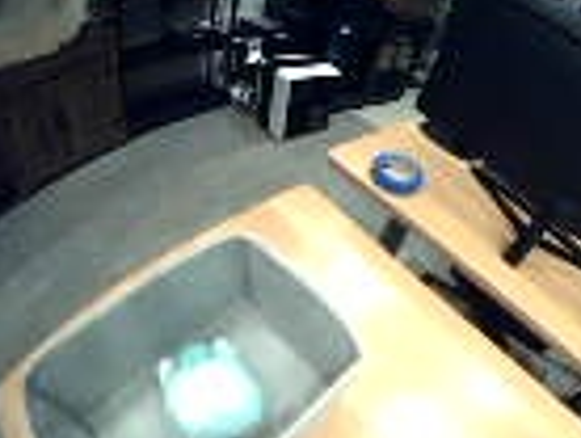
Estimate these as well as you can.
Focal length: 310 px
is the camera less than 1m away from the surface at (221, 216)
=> No.
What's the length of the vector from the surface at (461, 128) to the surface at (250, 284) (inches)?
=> 21.3in.
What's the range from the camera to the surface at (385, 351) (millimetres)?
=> 477mm.
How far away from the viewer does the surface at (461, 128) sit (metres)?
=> 0.632m.
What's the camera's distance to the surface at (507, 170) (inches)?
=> 22.5in.
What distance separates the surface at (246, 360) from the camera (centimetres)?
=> 45.9cm.
